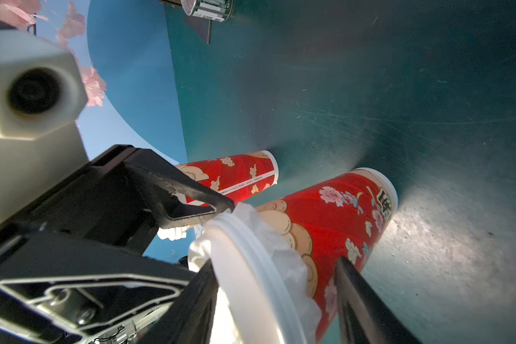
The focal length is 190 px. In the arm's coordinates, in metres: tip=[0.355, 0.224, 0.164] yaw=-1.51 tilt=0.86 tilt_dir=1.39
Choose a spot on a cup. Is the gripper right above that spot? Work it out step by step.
Cup: pixel (330, 220)
Going straight down, the gripper lands at: (273, 272)
Gap right in the picture ~ 0.003 m
Gap up in the picture ~ 0.010 m
Picture right, in the arm's axes = (cos(yaw), sin(yaw)) = (cos(-1.51), sin(-1.51)) = (0.061, -0.998)
Picture up, in the arm's axes = (-sin(yaw), cos(yaw)) = (0.998, 0.061)
Move = gap right * picture right + gap up * picture up = 0.003 * (0.061, -0.998) + 0.010 * (0.998, 0.061) = (0.010, -0.002) m
New position = tip + move = (0.355, 0.224) + (0.010, -0.002) = (0.365, 0.222) m
Distance to move = sqrt(0.010**2 + (-0.002)**2) = 0.010 m
Lined up (within 0.02 m)? 0.010 < 0.02, so yes
